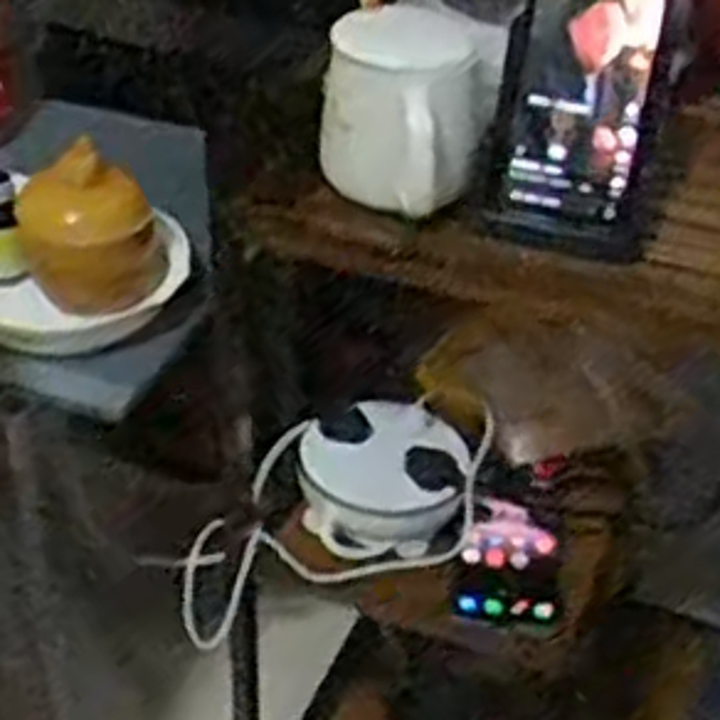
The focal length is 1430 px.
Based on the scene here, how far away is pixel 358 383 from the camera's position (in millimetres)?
1069

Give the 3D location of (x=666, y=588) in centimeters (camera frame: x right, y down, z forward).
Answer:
(25.1, 18.7, 114.8)

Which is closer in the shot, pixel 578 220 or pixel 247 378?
pixel 578 220

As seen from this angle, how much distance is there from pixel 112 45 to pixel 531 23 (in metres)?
0.89

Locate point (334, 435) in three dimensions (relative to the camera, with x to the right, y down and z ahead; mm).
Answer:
(-20, 58, 1102)

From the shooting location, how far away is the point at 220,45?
152.5 centimetres

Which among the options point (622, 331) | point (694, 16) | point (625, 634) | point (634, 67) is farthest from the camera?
point (625, 634)

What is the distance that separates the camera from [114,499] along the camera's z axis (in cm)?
128.0

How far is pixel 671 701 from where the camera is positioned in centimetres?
115.6

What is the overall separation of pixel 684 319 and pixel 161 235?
441 mm

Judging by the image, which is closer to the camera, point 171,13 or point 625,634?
point 625,634

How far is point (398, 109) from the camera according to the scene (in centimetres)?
81.0

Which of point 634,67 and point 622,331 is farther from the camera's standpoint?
point 622,331

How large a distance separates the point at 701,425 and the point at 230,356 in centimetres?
35.3

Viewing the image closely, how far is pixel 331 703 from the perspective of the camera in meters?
1.25

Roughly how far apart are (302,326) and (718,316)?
341 millimetres

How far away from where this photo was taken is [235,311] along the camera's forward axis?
106.3 cm

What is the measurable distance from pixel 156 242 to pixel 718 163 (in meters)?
0.43

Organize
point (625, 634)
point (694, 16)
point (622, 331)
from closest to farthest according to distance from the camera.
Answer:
point (622, 331) < point (694, 16) < point (625, 634)

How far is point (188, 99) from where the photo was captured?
1.59 meters

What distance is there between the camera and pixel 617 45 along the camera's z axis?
801 mm

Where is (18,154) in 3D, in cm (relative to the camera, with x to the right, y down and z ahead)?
(-30.3, -18.3, 131.2)

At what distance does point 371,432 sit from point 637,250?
0.32m
